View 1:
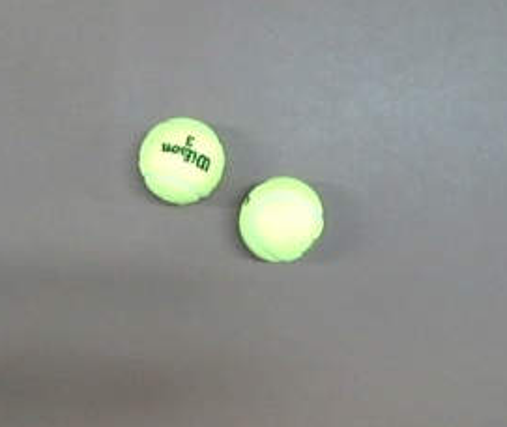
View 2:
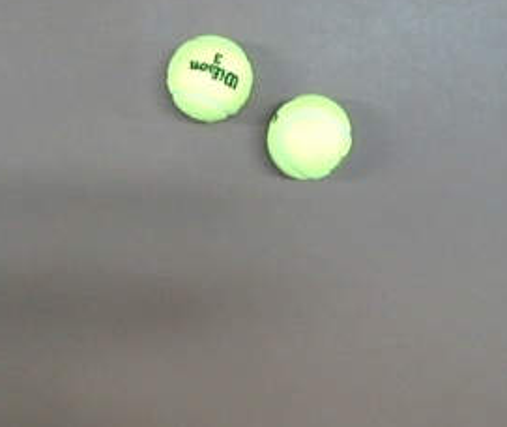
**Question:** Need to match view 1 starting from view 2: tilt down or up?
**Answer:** up

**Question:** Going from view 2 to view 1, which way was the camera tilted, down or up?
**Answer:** up

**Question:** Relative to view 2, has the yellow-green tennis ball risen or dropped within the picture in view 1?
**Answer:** dropped

